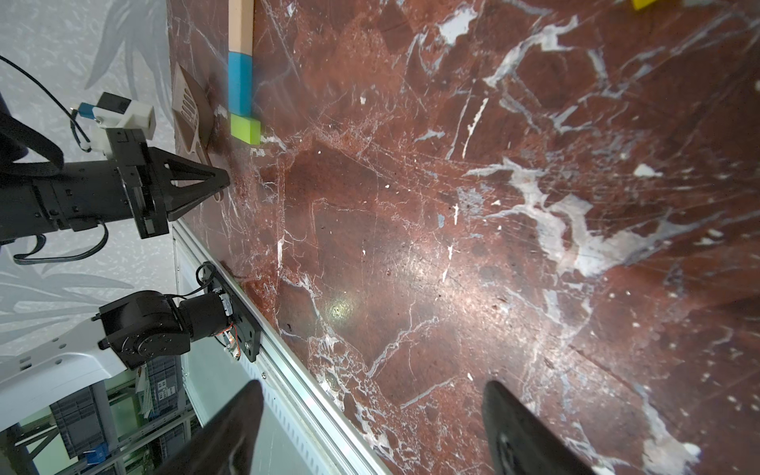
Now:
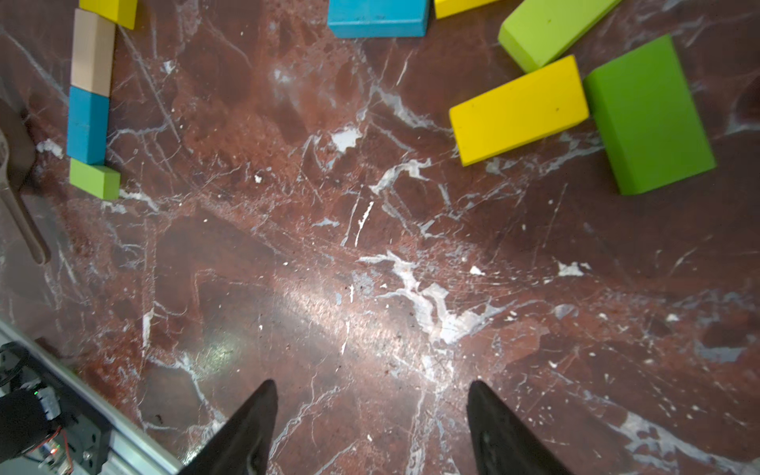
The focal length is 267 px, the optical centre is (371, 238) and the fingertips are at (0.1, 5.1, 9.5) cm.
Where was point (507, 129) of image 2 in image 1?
out of view
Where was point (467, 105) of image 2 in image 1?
out of view
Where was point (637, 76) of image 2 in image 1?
out of view
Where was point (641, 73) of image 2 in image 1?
out of view
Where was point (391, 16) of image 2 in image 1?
out of view
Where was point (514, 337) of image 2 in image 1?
[713, 271]
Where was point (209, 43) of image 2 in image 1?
out of view
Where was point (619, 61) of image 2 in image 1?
out of view
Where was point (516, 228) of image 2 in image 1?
[740, 90]
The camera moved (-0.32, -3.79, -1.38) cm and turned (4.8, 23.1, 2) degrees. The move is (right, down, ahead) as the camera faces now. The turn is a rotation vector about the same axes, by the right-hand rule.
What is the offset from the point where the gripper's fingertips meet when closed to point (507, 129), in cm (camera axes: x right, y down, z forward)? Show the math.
In image 1: out of view, so can't triangulate
Depth by eye: about 14.2 cm
Right of the camera: about 7.2 cm
Down from the camera: about -5.4 cm
Offset = (right, down, depth) - fingertips = (7.2, -5.4, 14.2) - (0.1, 5.1, 9.5) = (7.1, -10.5, 4.7) cm
Between the fingers? no
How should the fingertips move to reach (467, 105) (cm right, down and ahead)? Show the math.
In image 1: out of view, so can't triangulate
Depth by eye: about 14.6 cm
Right of the camera: about 5.3 cm
Down from the camera: about -6.8 cm
Offset = (right, down, depth) - fingertips = (5.3, -6.8, 14.6) - (0.1, 5.1, 9.5) = (5.2, -11.9, 5.1) cm
Between the fingers? no
